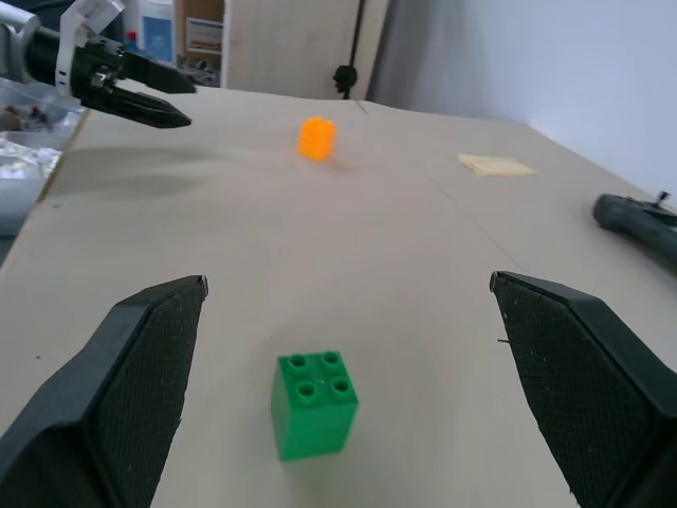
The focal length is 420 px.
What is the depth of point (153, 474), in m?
0.070
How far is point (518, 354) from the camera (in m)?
0.091
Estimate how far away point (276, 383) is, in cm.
19.7
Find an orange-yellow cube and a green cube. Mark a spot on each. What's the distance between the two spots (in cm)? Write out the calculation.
Orange-yellow cube: at (318, 131), depth ≈ 47.8 cm
Green cube: at (313, 404), depth ≈ 17.6 cm
Difference across the image ≈ 20.3 cm
Depth difference = 47.8 - 17.6 = 30.2 cm
Straight-line distance = √(difference across the image² + depth difference²) = √(20.3² + 30.2²) = 36.4 cm
